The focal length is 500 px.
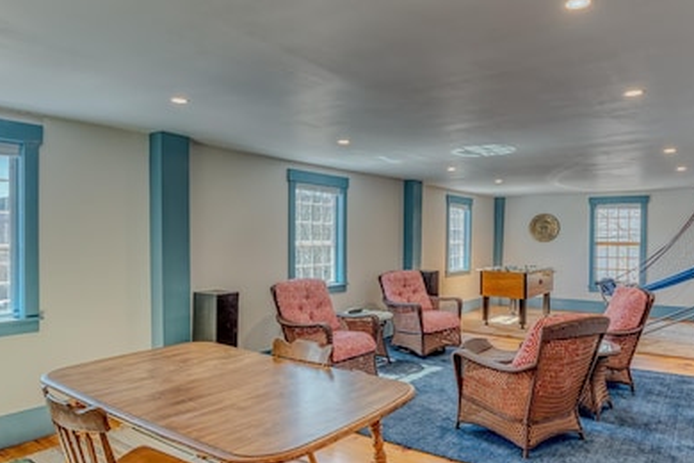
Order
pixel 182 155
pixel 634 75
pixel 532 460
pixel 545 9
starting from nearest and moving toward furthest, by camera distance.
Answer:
pixel 545 9 → pixel 634 75 → pixel 532 460 → pixel 182 155

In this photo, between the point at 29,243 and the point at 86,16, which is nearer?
the point at 86,16

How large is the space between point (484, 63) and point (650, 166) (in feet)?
14.7

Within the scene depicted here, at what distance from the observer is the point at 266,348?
5.59 metres

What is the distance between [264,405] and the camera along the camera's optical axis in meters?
2.17

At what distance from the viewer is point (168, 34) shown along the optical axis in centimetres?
221

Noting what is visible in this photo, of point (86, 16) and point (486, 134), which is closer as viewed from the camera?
point (86, 16)

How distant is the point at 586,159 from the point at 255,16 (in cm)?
442

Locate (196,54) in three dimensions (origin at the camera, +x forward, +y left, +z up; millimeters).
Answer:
(2437, 694, 836)

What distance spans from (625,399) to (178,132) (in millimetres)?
4540

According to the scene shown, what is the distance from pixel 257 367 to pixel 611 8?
7.72 feet

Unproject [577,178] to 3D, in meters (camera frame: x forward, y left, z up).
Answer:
(6.99, -3.35, 0.76)

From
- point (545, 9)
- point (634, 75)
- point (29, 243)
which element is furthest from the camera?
point (29, 243)

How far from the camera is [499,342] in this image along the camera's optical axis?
22.1 ft

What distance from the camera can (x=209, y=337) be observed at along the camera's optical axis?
4.58 metres

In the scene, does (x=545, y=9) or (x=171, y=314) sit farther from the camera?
(x=171, y=314)

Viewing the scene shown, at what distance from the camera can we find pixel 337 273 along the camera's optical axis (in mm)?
6490

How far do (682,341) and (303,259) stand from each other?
539 cm

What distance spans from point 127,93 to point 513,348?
17.3ft

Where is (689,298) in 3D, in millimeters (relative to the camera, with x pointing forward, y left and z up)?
(8221, -5950, -1152)

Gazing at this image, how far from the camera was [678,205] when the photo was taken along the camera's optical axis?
823 centimetres

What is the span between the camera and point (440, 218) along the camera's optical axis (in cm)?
850

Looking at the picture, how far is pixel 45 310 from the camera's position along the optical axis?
12.9 feet
